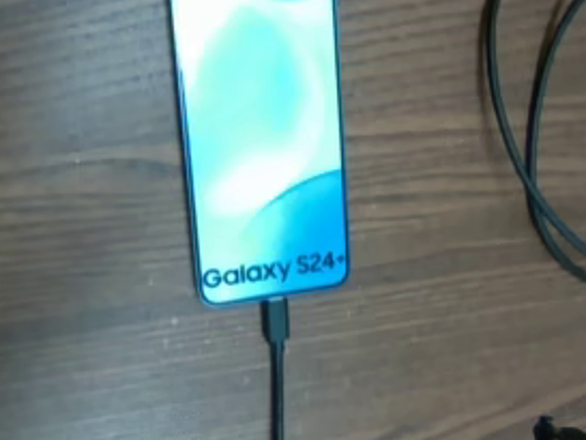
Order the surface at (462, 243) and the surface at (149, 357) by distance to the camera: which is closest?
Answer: the surface at (149, 357)
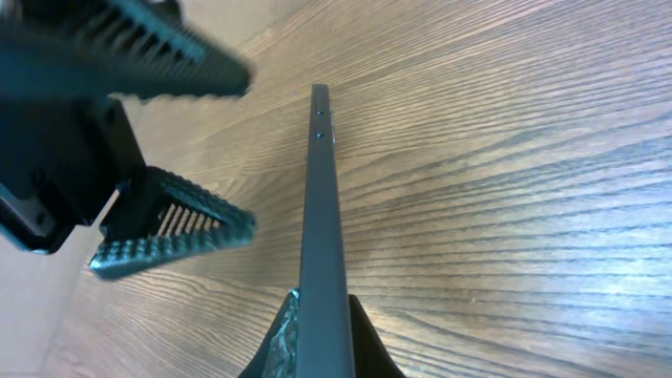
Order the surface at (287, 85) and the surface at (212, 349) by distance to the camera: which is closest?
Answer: the surface at (212, 349)
